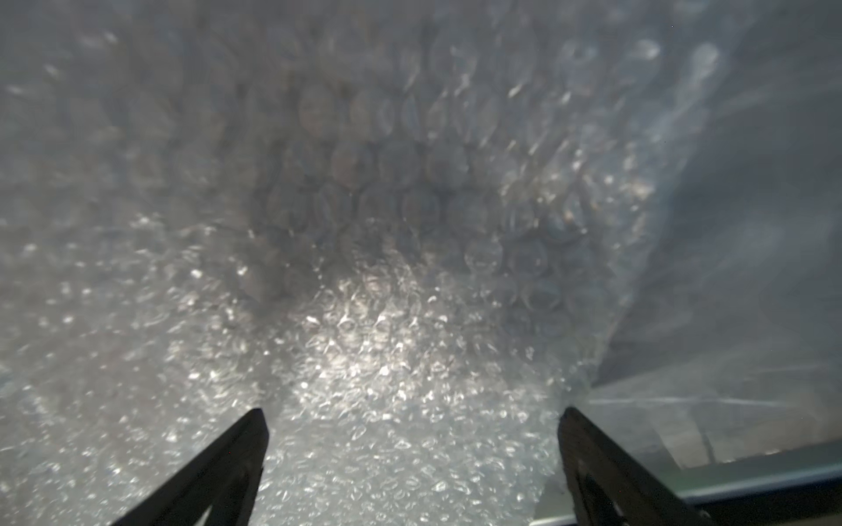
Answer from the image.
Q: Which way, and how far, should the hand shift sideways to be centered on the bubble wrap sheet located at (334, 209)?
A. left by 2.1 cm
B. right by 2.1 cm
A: A.
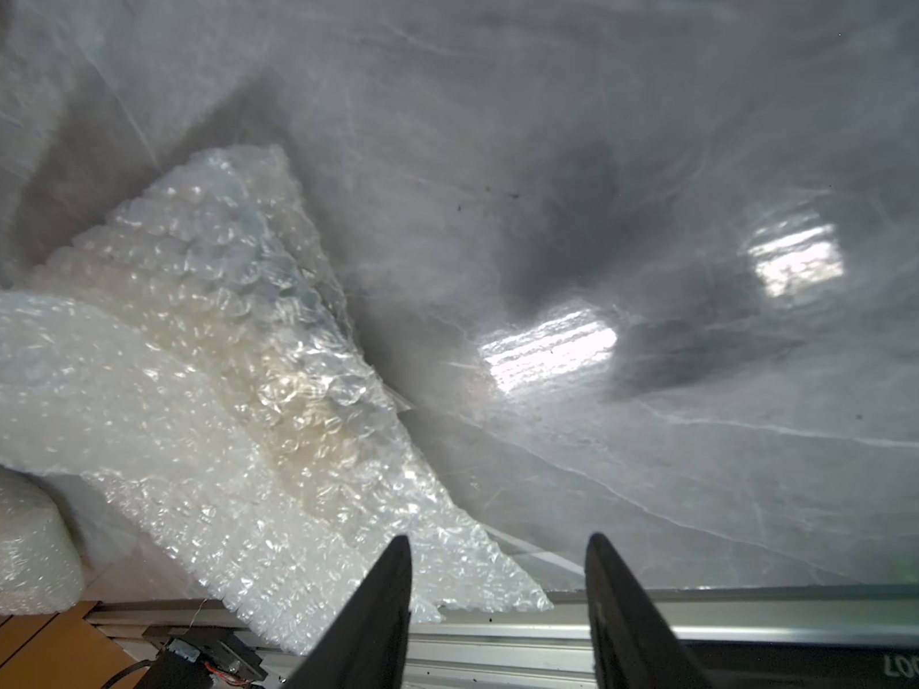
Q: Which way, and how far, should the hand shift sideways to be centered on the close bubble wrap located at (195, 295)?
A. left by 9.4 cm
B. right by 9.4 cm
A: A.
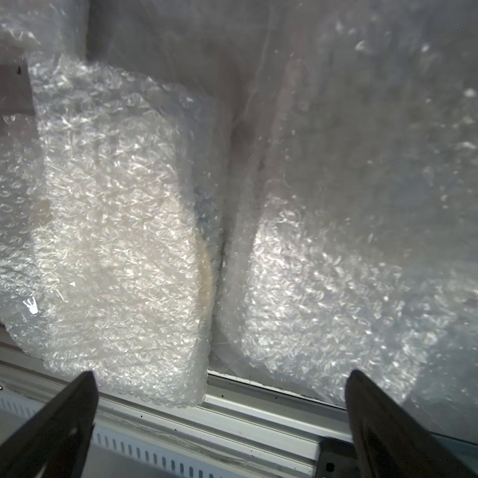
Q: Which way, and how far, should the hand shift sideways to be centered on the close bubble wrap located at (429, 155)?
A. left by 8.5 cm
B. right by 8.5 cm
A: B.
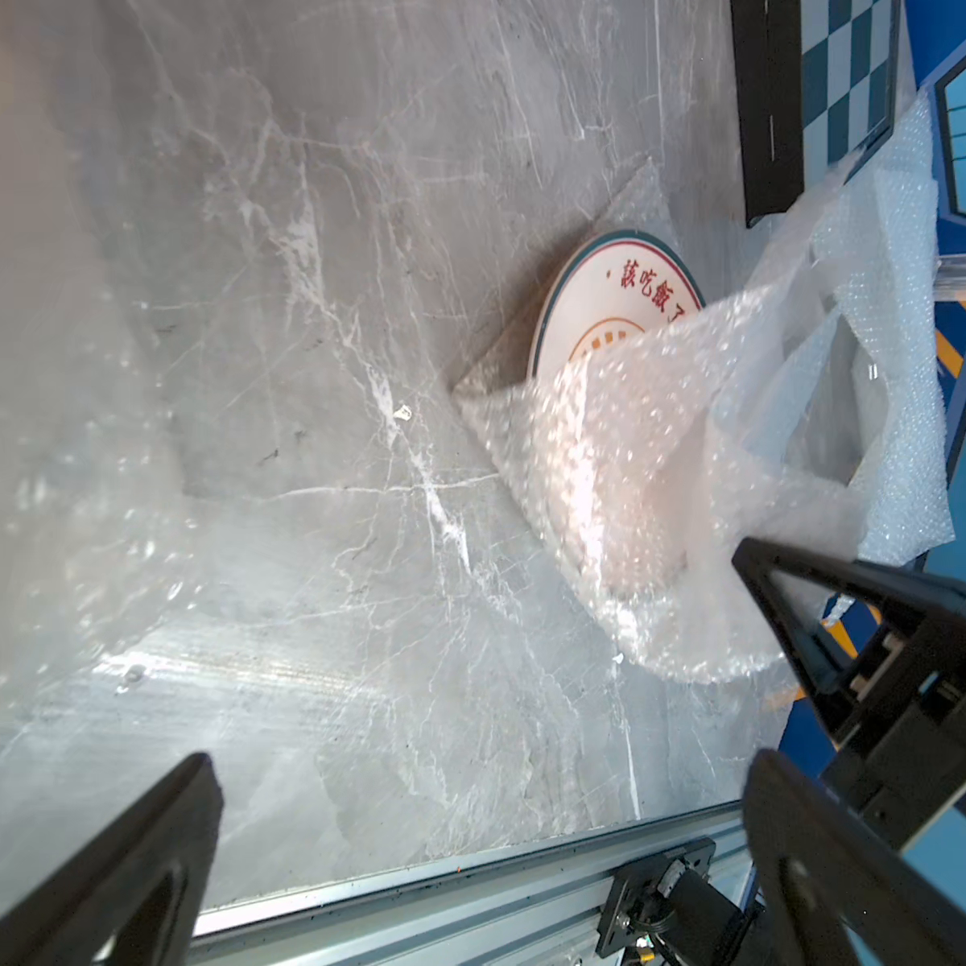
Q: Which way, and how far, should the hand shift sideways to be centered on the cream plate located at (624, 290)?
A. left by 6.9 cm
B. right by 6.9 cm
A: B.
